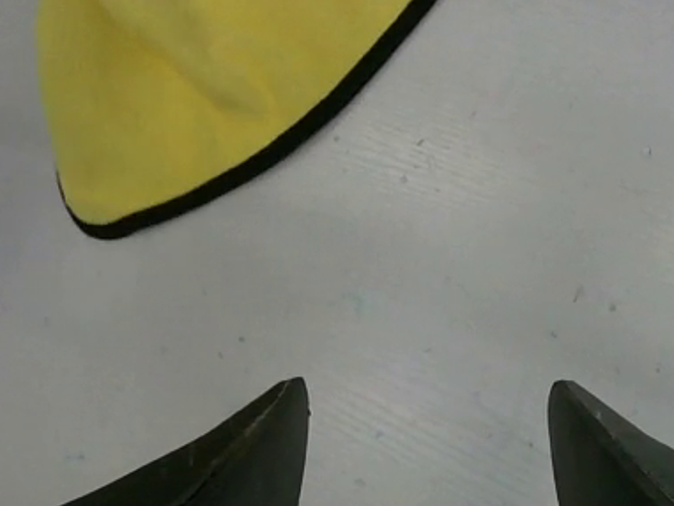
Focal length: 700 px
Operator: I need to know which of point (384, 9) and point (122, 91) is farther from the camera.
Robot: point (122, 91)
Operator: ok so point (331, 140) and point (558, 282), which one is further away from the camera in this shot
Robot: point (331, 140)
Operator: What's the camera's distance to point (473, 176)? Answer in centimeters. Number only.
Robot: 31.4
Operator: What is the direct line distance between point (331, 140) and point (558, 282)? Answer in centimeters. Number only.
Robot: 13.2
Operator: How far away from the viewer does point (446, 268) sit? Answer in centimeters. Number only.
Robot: 31.6
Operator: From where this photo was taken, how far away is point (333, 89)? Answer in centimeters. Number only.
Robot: 35.1
